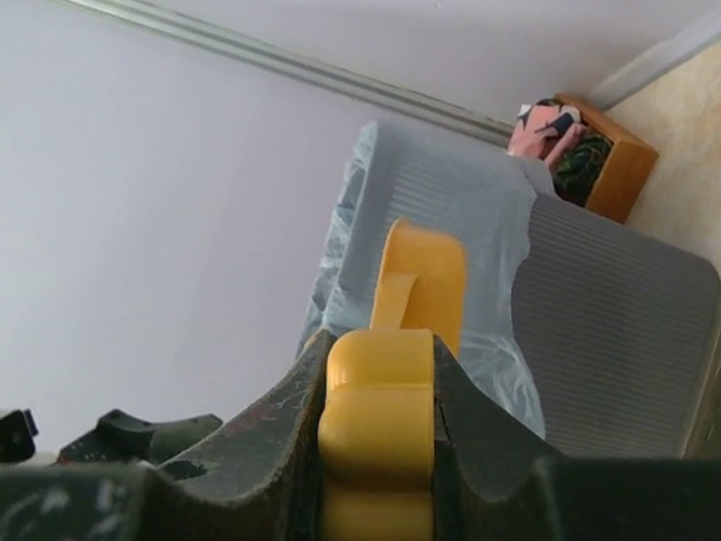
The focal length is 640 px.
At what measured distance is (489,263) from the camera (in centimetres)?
42.6

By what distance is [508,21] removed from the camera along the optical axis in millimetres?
743

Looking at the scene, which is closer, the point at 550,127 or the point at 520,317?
the point at 520,317

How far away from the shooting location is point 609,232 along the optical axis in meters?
0.482

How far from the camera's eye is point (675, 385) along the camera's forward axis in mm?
478

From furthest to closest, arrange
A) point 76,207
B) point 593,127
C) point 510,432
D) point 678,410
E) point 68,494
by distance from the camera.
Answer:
point 76,207, point 593,127, point 678,410, point 510,432, point 68,494

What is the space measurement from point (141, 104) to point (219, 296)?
1.018 feet

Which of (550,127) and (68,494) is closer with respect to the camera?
(68,494)

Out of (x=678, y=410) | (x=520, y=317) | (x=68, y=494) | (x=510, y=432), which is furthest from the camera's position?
(x=678, y=410)

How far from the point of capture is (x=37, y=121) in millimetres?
947

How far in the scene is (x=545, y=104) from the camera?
83.1cm

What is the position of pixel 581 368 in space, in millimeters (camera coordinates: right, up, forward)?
(161, -71, 457)

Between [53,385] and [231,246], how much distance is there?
31.0 centimetres

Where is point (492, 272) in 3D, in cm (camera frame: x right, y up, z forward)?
(8.9, -0.1, 42.4)

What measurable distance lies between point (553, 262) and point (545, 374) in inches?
3.12

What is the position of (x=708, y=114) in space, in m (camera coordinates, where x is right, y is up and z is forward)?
(0.329, 0.147, 0.576)

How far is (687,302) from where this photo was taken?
1.589 ft

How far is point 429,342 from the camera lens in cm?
12.3

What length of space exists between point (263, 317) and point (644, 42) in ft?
2.075

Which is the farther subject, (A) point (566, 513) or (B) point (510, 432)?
(B) point (510, 432)

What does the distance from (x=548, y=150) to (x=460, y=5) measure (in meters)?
0.201

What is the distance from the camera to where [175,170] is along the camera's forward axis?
968mm

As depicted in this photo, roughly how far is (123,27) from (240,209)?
325mm
